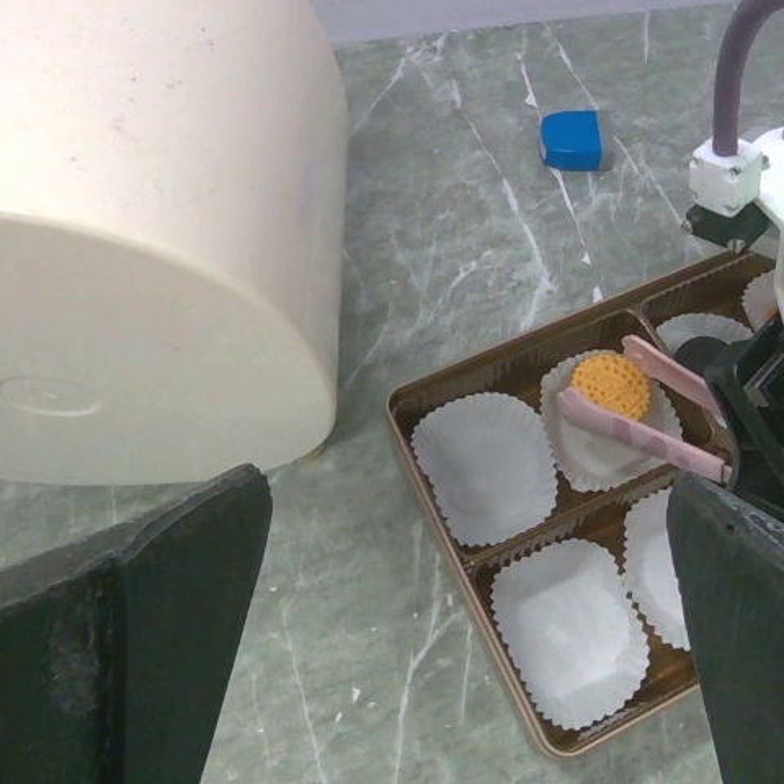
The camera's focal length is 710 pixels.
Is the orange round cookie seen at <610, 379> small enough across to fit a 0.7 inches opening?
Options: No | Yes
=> No
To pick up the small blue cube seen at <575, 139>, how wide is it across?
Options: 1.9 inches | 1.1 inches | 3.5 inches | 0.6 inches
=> 1.9 inches
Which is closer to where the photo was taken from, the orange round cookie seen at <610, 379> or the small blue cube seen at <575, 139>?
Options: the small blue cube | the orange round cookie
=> the orange round cookie
